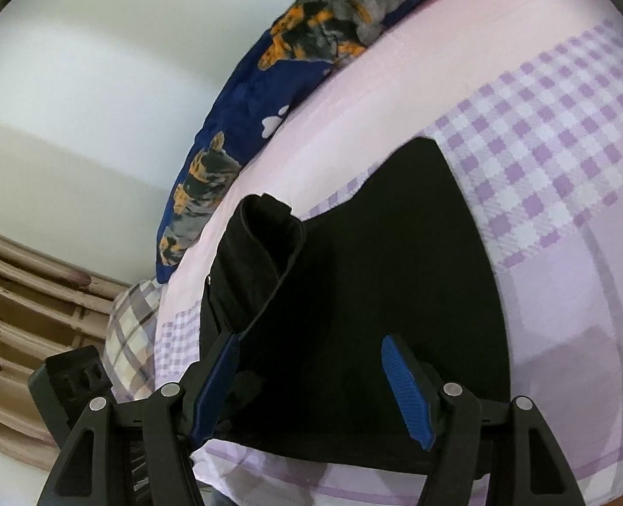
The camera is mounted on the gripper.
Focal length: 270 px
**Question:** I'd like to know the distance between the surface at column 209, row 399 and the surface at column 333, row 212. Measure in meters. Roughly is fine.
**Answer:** Roughly 0.19 m

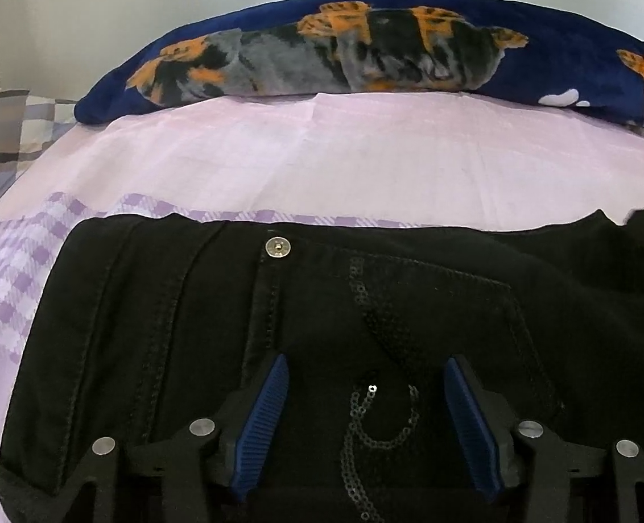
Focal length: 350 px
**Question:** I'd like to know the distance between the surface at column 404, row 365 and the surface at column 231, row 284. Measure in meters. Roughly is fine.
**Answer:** Roughly 0.07 m

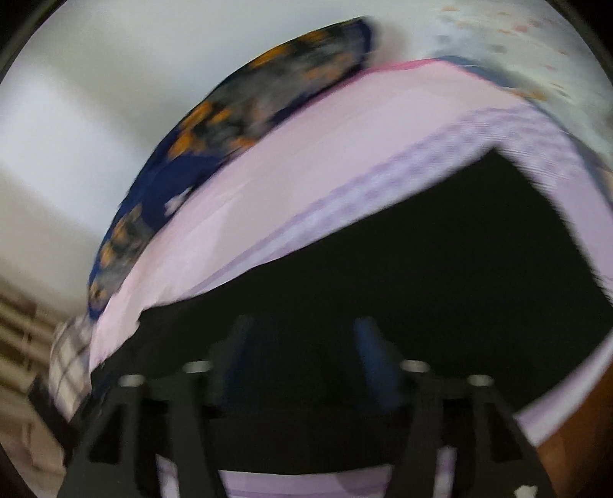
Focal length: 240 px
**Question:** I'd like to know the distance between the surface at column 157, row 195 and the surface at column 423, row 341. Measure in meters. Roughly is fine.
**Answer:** Roughly 0.49 m

